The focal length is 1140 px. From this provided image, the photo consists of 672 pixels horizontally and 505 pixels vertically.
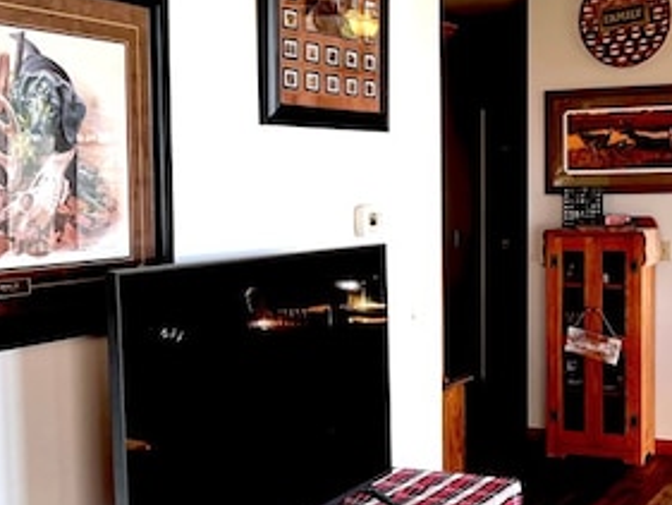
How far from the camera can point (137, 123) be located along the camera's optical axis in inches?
83.3

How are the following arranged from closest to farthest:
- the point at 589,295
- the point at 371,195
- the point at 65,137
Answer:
1. the point at 65,137
2. the point at 371,195
3. the point at 589,295

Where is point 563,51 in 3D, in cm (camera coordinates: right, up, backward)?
(122, 108, -605)

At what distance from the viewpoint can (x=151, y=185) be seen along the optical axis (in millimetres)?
2150

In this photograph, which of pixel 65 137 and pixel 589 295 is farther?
pixel 589 295

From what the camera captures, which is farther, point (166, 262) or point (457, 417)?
point (457, 417)

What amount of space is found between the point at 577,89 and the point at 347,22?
352 cm

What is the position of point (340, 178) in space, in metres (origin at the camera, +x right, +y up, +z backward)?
(0.01, 0.18, -2.76)

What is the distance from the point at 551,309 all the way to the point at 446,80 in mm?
2087

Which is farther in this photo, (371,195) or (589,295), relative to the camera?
(589,295)

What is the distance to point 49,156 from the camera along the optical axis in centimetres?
193

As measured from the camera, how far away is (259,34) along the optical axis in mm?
2462

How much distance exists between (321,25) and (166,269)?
96 centimetres

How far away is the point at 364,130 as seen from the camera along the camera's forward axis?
2.85 meters

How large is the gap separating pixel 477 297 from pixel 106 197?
5.37 m

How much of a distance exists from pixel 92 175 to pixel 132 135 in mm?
128

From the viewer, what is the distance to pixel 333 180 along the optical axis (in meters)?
2.73

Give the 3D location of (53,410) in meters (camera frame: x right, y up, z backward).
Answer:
(-0.47, -0.27, -1.98)

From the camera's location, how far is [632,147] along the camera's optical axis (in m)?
5.92

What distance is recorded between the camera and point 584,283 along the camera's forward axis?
581cm

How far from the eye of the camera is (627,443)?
19.0 ft

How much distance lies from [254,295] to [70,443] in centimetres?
42

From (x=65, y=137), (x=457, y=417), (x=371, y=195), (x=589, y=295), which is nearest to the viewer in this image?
(x=65, y=137)
